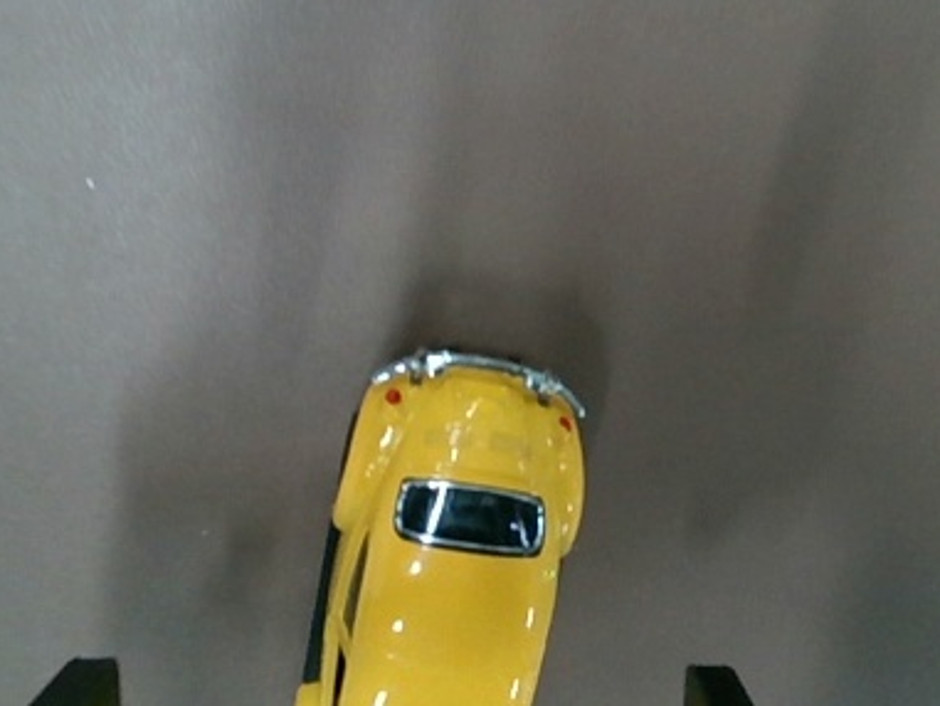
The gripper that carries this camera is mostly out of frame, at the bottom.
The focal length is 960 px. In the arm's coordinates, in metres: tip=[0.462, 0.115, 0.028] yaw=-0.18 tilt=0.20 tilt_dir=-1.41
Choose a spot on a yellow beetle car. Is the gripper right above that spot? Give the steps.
Yellow beetle car: pixel (440, 620)
Spot straight below the gripper: (406, 668)
Gap right in the image ≈ 0.007 m
Gap up in the image ≈ 0.008 m
Image right, in the arm's axes = (cos(yaw), sin(yaw)) = (cos(-0.18), sin(-0.18)) = (0.984, -0.179)
Image up, in the arm's axes = (-sin(yaw), cos(yaw)) = (0.179, 0.984)
Move = gap right × image right + gap up × image up = 0.007 × (0.984, -0.179) + 0.008 × (0.179, 0.984) = (0.008, 0.007) m
Goal = tip + move = (0.462, 0.115) + (0.008, 0.007) = (0.470, 0.122) m
Distance to move = √(0.008² + 0.007²) = 0.011 m
Lined up (within 0.02 m)? 0.011 < 0.02, so yes
